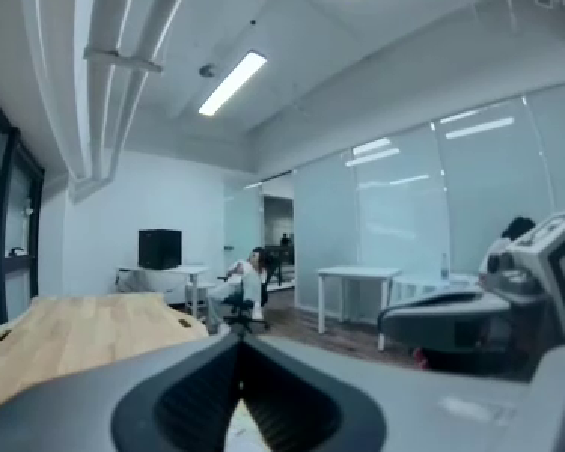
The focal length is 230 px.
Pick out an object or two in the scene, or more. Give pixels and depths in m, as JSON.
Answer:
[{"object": "table", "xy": [39, 347], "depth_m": 0.387}]

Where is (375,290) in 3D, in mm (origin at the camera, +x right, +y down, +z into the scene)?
(1239, 829, 2904)

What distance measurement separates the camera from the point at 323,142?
361.1cm

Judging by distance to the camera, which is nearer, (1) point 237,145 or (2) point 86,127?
(2) point 86,127

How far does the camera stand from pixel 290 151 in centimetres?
413.7

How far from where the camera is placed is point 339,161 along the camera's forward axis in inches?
134.38

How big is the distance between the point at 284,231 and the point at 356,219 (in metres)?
2.041

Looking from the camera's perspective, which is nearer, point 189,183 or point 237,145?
point 189,183

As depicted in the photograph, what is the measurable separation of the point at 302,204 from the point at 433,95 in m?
2.489

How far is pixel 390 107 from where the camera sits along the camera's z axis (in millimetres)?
2804

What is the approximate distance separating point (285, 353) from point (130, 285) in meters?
3.333

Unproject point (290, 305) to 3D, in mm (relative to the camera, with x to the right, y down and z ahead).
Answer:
(162, 1424, 3997)

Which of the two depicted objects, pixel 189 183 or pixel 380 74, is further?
pixel 189 183

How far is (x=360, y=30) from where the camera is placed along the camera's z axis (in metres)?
2.275

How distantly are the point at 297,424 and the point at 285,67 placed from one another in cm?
365.1

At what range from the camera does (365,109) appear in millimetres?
3065

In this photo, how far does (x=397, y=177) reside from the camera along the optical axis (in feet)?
9.189

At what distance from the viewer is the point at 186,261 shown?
3.485 m
